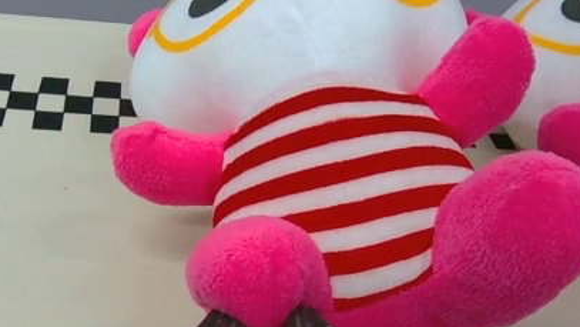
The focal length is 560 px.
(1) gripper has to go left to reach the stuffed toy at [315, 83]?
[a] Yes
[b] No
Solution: [b] No
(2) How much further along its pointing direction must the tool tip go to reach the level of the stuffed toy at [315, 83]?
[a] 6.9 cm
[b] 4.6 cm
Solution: [a] 6.9 cm
